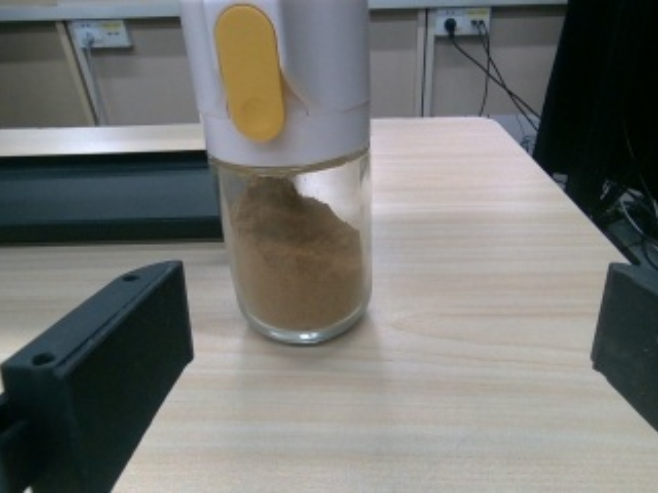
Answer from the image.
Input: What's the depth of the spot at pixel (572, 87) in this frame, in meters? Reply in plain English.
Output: The spot at pixel (572, 87) sits 1.13 meters from the camera.
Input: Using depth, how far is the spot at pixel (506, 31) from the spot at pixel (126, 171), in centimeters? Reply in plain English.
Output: The estimated distance from the spot at pixel (126, 171) to the spot at pixel (506, 31) is 140 centimeters.
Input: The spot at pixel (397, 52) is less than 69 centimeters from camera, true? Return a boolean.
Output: false
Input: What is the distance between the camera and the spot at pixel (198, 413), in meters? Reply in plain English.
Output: The depth of the spot at pixel (198, 413) is 0.13 meters.
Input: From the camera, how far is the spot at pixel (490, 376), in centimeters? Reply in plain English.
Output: In camera coordinates, the spot at pixel (490, 376) has a depth of 14 centimeters.
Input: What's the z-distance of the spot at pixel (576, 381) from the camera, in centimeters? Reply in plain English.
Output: The range from the camera to the spot at pixel (576, 381) is 13 centimeters.
